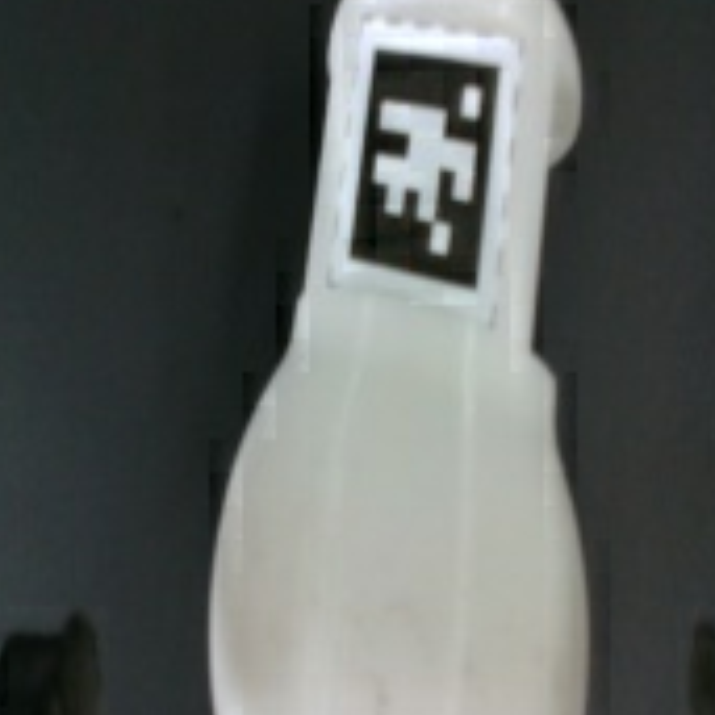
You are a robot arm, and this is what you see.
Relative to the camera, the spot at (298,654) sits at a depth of 8.2 centimeters.
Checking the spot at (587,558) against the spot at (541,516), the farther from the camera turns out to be the spot at (587,558).
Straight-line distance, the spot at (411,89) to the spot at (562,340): 5.9 centimeters.
